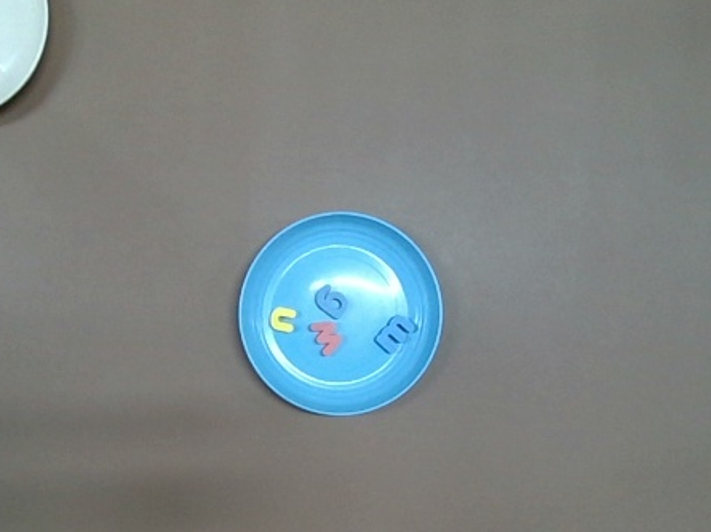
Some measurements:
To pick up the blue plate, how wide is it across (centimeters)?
19.9 centimetres
